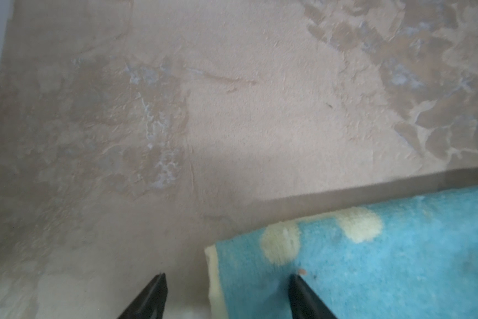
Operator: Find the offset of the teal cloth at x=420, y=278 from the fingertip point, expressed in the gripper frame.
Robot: 10cm right / 1cm down / 0cm back
